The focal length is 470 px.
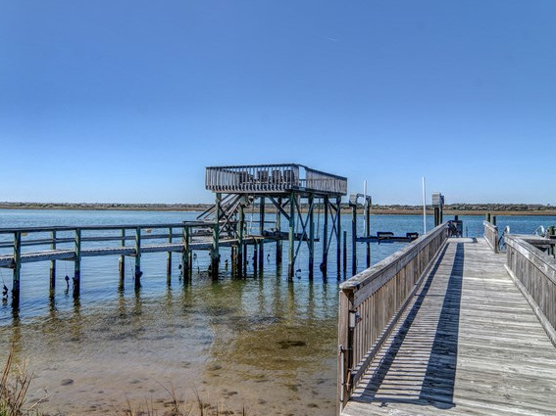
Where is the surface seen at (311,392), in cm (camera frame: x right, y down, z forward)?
(54, 302, 775)

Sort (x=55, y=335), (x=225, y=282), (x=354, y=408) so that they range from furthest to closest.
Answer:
(x=225, y=282) → (x=55, y=335) → (x=354, y=408)

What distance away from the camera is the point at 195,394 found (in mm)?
7701

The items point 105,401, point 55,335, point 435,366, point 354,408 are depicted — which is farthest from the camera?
point 55,335

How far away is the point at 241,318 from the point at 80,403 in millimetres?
6775

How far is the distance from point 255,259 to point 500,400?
21.5 metres

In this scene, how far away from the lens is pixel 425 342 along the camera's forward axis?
6.41 m

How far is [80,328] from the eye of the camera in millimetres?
12341

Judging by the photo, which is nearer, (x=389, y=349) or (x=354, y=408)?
(x=354, y=408)

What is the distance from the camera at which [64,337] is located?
1139 cm

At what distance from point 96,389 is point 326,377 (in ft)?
12.9

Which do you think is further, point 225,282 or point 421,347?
point 225,282

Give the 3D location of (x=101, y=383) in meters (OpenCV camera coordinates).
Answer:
(-3.05, 3.03, 8.15)

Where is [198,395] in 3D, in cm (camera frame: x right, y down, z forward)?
(-122, 288, 724)

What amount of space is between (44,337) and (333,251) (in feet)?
103

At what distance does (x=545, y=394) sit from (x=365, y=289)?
198cm

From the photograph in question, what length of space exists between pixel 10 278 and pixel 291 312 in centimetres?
1600

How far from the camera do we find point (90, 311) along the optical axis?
1451 centimetres

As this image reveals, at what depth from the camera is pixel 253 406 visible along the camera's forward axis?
715 centimetres

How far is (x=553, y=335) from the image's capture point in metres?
6.20

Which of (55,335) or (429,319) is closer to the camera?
(429,319)

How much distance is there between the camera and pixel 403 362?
5584mm

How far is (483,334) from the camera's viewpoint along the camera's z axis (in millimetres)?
6845
